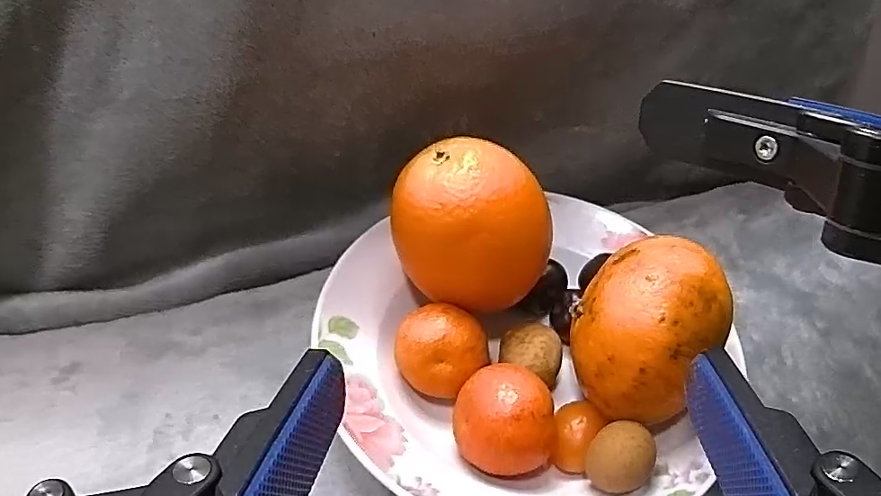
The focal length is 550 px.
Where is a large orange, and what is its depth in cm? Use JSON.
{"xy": [469, 210], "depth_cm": 19.5}
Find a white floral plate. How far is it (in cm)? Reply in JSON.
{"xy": [399, 434], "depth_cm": 18.2}
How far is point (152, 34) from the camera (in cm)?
15.8
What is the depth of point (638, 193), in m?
0.345
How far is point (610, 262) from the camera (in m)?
0.206
